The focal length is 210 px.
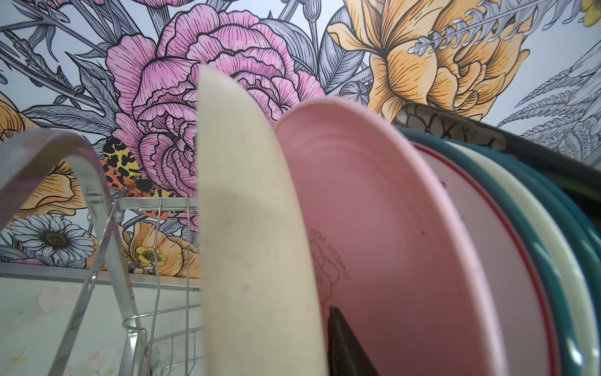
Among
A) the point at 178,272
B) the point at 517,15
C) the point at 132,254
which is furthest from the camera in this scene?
the point at 178,272

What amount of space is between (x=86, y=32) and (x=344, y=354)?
40.3cm

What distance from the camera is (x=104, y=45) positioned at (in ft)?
0.865

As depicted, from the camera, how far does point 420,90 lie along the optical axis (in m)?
0.333

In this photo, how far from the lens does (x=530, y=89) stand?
1.143ft

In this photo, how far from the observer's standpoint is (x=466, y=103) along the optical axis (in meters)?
0.351

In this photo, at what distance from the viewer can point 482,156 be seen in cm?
13.3

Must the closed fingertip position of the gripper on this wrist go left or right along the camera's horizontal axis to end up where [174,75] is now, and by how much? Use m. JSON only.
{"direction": "left", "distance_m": 0.164}

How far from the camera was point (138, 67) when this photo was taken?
0.280 meters

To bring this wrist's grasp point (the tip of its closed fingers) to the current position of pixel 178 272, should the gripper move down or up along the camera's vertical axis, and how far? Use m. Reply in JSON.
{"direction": "down", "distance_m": 0.113}

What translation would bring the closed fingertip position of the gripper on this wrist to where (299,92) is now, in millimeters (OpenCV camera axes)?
(8, -200, 222)

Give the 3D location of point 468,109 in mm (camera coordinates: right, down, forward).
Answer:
(296, -143, 357)

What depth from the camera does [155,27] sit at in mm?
260

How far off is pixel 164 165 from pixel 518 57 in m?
0.581

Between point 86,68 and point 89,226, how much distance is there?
0.278 m

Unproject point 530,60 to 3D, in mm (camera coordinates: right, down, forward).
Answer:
(363, -200, 325)

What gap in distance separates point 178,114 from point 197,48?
0.297ft

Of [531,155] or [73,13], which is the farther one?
[73,13]

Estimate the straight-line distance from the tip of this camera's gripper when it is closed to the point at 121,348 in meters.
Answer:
0.445

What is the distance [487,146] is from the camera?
0.142 m

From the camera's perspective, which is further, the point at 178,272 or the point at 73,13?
the point at 178,272

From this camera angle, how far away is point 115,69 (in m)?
0.278

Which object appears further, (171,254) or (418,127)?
(171,254)

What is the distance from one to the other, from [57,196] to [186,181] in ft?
0.724

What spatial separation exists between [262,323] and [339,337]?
0.094 ft

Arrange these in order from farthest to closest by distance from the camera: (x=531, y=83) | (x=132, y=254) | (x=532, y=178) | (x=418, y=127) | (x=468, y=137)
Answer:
(x=132, y=254)
(x=531, y=83)
(x=418, y=127)
(x=468, y=137)
(x=532, y=178)

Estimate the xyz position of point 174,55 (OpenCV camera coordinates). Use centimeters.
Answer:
(-15.8, -17.7, 27.7)
